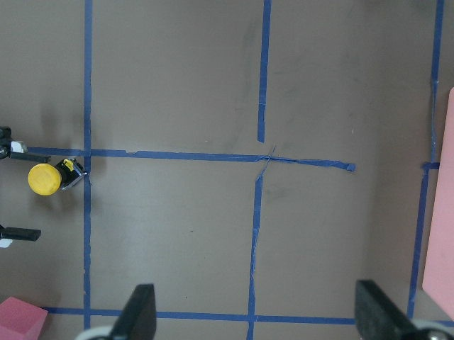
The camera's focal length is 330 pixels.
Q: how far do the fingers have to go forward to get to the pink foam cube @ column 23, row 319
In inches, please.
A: 10.7 inches
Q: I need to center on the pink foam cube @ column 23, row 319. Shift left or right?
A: left
